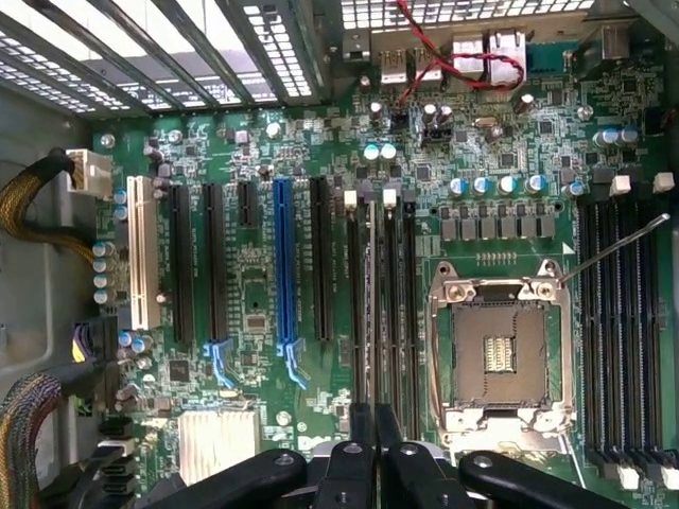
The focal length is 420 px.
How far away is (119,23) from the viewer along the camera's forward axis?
15.2 cm

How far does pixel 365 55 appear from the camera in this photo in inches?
8.17

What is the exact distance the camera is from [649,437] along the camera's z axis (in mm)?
219

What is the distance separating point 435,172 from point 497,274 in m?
0.07

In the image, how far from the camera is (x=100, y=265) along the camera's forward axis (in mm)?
240

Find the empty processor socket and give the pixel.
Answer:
(499, 350)

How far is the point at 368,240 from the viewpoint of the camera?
231 millimetres

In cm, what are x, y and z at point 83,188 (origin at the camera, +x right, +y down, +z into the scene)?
(-13.9, -3.9, 22.5)

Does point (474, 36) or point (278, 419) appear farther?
point (278, 419)

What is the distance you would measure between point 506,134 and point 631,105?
68mm

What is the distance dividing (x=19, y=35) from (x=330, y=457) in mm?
186

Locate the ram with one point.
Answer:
[372,317]

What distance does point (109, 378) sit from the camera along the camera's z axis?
0.24 meters

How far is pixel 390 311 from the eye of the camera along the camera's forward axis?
0.23 m

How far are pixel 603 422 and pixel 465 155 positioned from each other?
16.4 cm

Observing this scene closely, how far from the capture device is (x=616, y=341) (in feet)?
0.72

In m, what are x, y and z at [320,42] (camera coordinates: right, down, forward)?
(-0.008, -0.100, 0.192)
